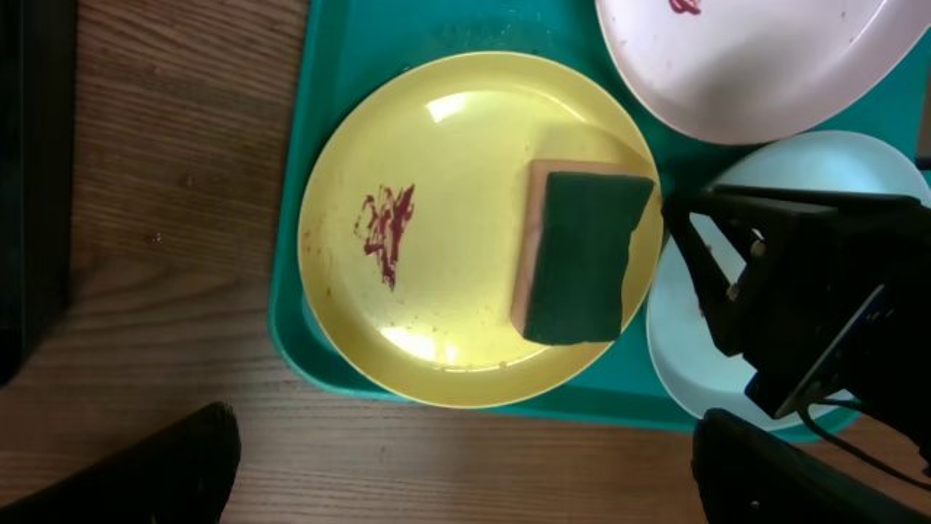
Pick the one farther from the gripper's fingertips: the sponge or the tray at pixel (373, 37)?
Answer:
the tray
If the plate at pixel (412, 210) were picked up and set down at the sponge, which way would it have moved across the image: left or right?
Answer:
right
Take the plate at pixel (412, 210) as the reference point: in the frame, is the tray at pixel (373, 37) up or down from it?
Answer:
up
